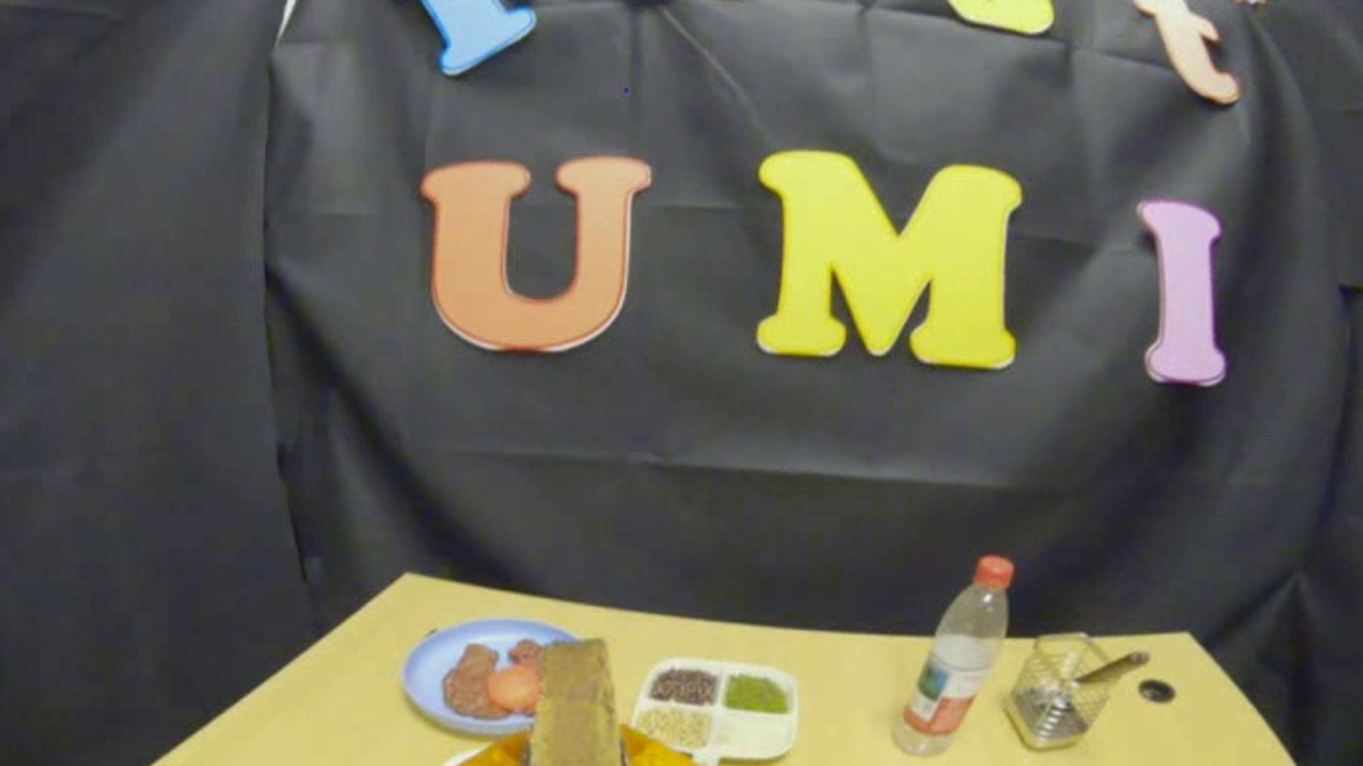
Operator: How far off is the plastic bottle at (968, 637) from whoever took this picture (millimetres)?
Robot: 461
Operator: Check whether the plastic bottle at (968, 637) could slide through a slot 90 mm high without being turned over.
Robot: No
